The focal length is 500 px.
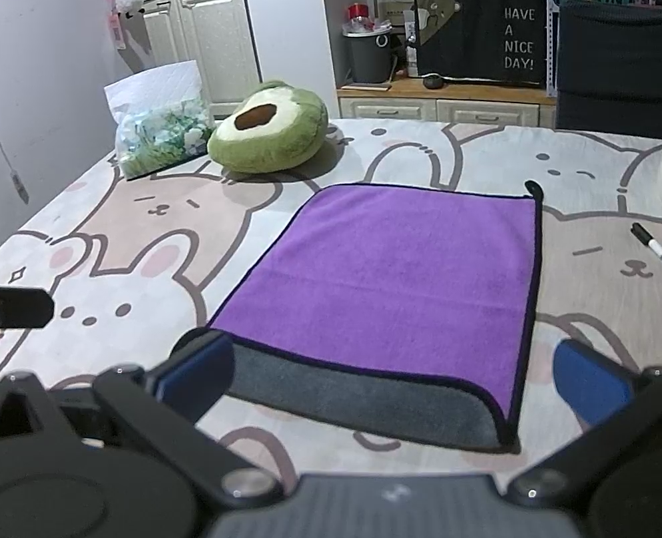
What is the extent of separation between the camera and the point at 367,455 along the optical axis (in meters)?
0.358

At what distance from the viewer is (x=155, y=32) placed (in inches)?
102.56

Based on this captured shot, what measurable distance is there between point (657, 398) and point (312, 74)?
2.544m

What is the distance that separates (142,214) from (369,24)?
1984mm

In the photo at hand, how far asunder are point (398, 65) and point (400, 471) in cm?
241.6

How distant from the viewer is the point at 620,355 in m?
0.371

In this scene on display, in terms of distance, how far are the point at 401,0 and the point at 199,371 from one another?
108.60 inches

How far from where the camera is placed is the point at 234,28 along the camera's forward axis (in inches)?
94.68

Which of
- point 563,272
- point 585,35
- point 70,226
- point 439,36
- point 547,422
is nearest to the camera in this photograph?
point 547,422

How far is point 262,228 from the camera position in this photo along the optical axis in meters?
0.616

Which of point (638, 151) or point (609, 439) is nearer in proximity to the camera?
point (609, 439)

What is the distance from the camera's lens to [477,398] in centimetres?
34.2

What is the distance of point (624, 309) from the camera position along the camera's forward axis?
0.409 metres

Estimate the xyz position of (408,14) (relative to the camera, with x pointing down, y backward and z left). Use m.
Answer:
(-1.287, -2.261, -0.370)

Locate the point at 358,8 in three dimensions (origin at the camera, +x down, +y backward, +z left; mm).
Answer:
(-1333, -2296, -114)

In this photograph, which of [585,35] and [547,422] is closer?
[547,422]

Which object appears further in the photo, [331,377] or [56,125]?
[56,125]

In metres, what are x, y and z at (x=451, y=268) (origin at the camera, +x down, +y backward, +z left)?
(0.000, -0.495, -0.123)

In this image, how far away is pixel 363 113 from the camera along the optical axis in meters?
2.439

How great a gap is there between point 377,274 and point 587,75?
102.2cm

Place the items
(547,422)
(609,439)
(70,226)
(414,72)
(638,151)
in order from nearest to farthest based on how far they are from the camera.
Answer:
(609,439) < (547,422) < (638,151) < (70,226) < (414,72)

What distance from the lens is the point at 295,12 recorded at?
2201 millimetres

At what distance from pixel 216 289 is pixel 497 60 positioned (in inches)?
80.03
